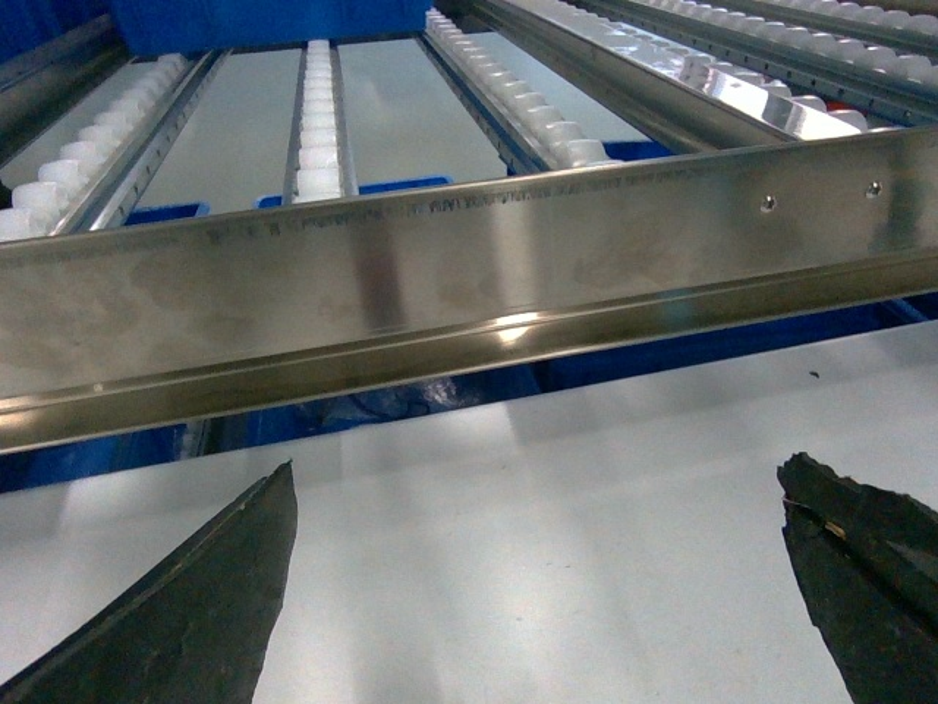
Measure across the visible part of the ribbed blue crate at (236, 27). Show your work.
True size: about 31.4 cm
Edges: (119, 27), (422, 27)
Size in pixels = 422 - 119 = 303 px
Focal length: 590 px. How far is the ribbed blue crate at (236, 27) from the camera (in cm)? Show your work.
Distance from the camera = focal length * true size / size in pixels = 590 * 31.4 / 303 = 61.1 cm
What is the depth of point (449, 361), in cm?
29.1
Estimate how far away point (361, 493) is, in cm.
34.1
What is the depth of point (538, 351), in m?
0.295
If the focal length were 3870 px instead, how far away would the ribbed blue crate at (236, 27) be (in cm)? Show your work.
Distance from the camera = focal length * true size / size in pixels = 3870 * 31.4 / 303 = 401.0 cm
